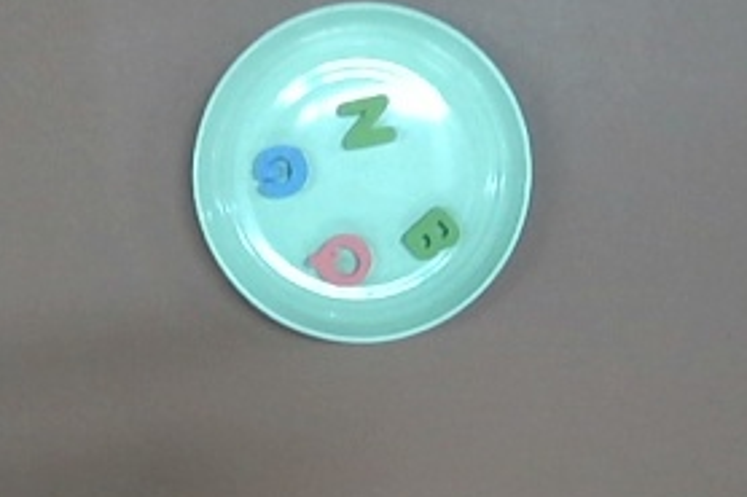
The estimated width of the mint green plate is 20 centimeters.
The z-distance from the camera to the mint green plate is 63 centimeters.
